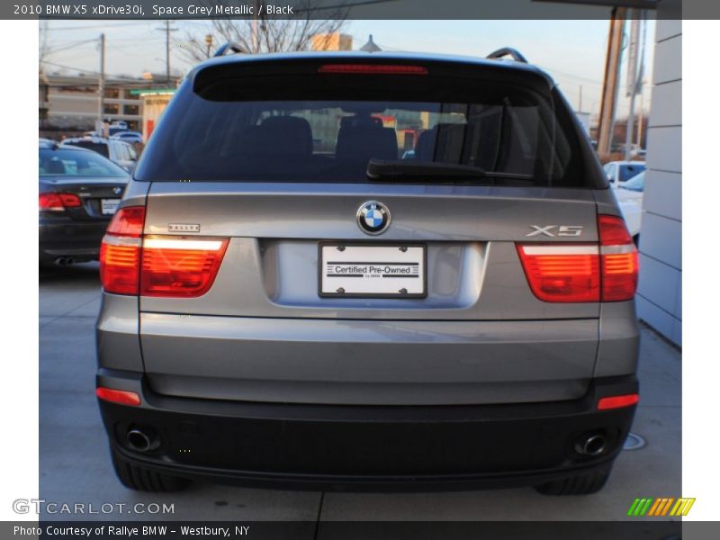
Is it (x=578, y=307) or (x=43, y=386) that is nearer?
(x=578, y=307)

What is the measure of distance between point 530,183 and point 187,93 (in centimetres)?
132

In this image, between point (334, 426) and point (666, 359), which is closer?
point (334, 426)

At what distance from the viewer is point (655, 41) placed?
264 inches

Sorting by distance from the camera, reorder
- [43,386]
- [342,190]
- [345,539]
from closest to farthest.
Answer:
[342,190], [345,539], [43,386]

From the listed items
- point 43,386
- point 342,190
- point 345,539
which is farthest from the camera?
point 43,386

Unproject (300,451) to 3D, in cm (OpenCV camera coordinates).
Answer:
(-20, 61, 264)

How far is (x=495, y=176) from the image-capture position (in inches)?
106

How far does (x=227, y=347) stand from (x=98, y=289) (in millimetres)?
6513

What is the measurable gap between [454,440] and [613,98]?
2328 cm

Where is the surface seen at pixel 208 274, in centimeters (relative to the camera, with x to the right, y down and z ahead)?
(-50, 2, 260)

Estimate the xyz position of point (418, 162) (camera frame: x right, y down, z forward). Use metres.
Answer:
(0.20, -0.36, 2.65)

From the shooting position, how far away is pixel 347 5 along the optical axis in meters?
17.3

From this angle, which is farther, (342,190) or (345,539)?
(345,539)

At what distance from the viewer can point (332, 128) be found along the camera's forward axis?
2.94 m

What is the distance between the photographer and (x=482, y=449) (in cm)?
265

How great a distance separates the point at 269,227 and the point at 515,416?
103cm

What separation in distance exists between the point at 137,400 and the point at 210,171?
82cm

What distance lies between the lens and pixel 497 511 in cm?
340

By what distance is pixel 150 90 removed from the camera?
188 ft

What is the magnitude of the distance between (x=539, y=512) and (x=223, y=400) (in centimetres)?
156

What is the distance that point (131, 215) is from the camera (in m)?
2.66

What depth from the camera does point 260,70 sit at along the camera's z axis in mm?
2938
